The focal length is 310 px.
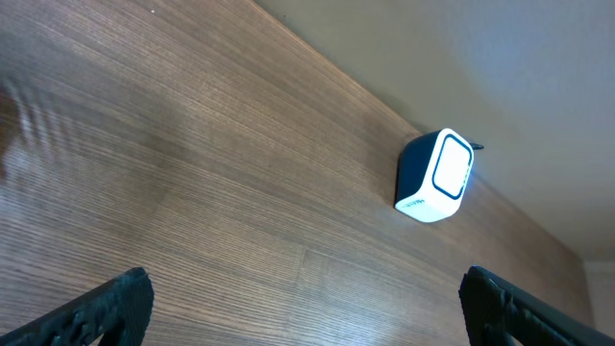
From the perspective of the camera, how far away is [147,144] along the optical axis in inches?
11.46

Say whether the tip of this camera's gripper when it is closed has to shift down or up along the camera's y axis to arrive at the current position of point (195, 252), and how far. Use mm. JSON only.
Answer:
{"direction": "down", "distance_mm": 39}

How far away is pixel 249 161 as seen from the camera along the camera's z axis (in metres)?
0.348

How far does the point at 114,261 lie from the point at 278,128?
0.220 m

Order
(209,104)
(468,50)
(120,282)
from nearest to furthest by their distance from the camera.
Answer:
1. (120,282)
2. (209,104)
3. (468,50)

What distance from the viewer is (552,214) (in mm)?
724

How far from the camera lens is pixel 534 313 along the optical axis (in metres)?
0.066

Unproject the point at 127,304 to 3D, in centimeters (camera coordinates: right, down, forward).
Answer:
(-4.9, 3.5, 8.3)

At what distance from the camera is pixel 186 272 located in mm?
281

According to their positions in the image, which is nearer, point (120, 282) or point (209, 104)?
point (120, 282)

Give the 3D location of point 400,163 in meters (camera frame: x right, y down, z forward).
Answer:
(0.149, -0.016, 0.506)

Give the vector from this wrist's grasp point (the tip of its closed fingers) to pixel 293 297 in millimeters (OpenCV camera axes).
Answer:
(-15, 99, 240)

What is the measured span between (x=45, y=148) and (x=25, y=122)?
0.080 ft

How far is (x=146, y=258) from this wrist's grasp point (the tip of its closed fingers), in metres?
0.222

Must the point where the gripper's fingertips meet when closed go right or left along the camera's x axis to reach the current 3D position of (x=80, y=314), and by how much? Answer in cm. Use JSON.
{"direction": "left", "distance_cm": 4.8}

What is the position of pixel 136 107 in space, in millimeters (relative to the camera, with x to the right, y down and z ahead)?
(-162, -63, 294)

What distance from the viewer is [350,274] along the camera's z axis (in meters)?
0.389

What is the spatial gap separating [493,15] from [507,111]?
0.580 ft

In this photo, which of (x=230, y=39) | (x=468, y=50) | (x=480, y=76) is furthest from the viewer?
(x=480, y=76)

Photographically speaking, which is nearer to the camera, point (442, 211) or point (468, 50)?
point (468, 50)

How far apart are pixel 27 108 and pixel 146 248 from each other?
0.145 meters

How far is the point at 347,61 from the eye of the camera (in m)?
0.478

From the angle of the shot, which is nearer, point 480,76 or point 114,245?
point 114,245

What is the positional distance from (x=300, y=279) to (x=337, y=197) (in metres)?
0.117

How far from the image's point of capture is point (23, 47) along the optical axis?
255 millimetres

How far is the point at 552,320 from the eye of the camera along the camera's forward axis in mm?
63

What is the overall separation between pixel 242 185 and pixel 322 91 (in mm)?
192
